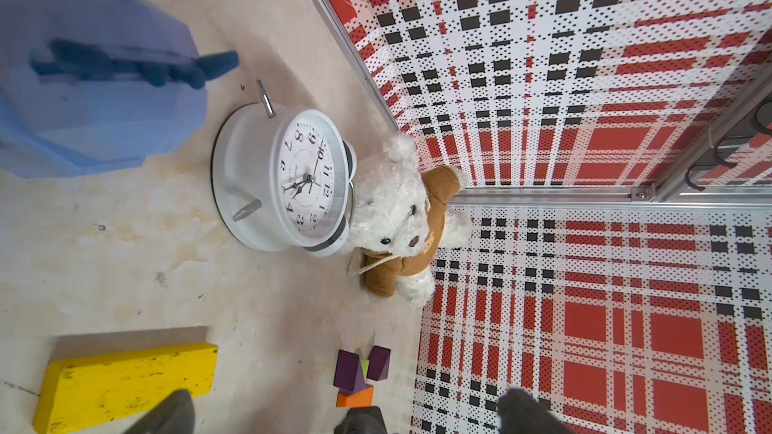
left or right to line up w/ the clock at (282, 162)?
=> Left
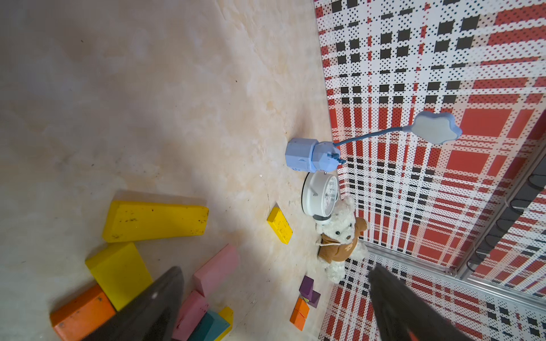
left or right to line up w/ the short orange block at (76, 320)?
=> Left
